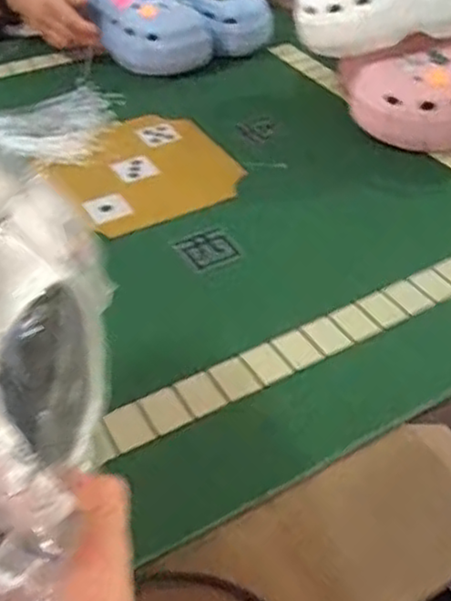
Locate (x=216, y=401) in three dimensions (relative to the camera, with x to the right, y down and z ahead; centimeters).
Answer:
(-0.7, 8.1, 58.1)

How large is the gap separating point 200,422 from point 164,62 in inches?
25.09

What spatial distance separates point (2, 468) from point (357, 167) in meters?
0.66

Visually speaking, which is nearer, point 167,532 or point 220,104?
point 167,532

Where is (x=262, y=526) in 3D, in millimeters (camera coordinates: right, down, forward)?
(26, 154, 494)

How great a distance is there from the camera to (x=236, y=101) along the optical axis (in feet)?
3.22

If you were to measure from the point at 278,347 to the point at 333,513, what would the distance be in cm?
15.9

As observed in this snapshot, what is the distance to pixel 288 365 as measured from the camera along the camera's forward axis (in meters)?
0.60

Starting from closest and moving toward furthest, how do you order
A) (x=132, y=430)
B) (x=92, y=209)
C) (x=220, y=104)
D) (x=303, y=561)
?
(x=303, y=561) < (x=132, y=430) < (x=92, y=209) < (x=220, y=104)

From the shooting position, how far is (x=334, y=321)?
2.075ft

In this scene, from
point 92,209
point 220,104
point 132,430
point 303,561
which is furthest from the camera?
point 220,104

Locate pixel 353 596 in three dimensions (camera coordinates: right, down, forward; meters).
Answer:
(0.081, 0.186, 0.458)

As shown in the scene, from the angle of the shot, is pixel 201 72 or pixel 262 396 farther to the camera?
pixel 201 72

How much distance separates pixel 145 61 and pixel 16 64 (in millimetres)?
199

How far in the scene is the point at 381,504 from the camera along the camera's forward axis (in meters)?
0.50

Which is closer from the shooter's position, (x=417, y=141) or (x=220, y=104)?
(x=417, y=141)

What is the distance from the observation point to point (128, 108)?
0.94m

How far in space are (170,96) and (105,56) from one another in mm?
134

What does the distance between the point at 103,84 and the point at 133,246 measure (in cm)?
38.1

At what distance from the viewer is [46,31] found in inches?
41.33

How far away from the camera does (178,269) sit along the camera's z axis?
0.76 meters

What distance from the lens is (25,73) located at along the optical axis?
1.03 metres

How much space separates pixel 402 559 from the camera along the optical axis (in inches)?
18.58
